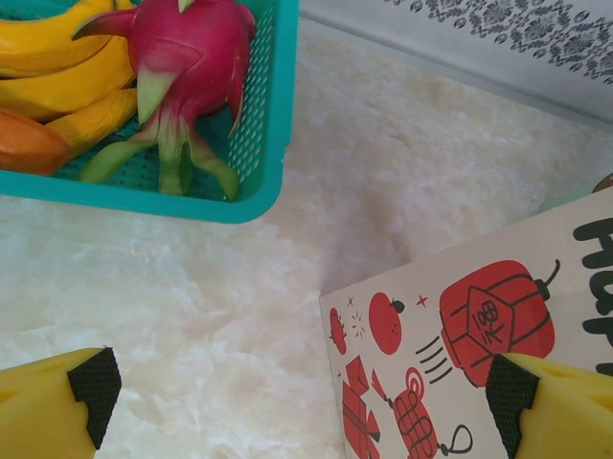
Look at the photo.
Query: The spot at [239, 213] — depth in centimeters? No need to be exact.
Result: Roughly 23cm
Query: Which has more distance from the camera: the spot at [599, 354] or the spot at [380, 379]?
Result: The spot at [380, 379]
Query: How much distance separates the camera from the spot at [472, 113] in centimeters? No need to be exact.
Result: Roughly 47cm
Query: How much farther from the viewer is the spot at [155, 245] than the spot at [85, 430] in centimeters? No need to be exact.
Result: Roughly 23cm
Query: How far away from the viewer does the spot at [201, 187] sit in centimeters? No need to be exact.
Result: Roughly 34cm
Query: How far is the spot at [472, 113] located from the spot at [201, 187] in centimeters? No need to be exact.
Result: Roughly 35cm
